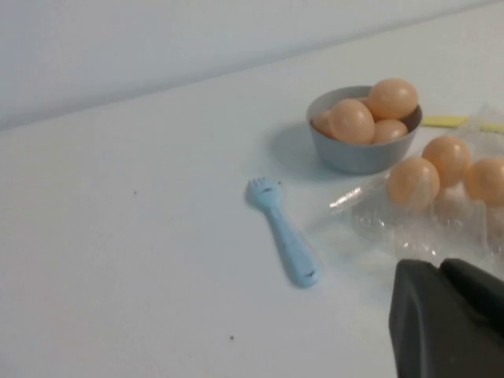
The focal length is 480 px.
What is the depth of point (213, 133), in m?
0.613
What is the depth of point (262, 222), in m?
0.470
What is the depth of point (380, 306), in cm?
37.8
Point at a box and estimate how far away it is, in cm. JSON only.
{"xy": [378, 225], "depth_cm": 44.2}
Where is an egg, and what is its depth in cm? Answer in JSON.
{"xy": [413, 182], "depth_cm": 40.9}
